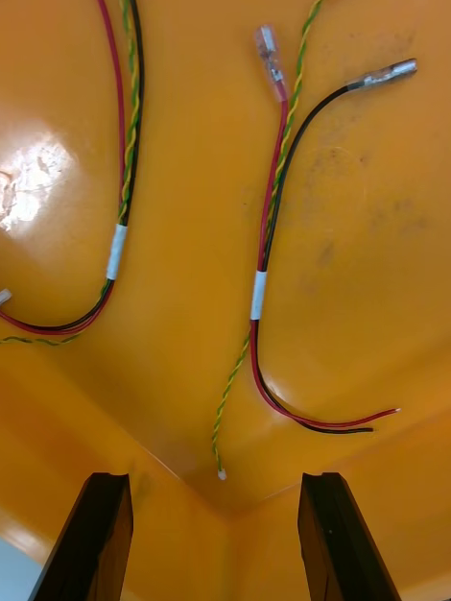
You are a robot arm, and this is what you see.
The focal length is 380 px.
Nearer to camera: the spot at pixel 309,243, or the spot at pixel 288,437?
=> spot at pixel 309,243
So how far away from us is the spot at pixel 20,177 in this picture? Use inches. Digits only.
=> 5.8
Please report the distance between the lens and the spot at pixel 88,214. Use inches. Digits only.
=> 6.0
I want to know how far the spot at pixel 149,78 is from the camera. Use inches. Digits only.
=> 5.2
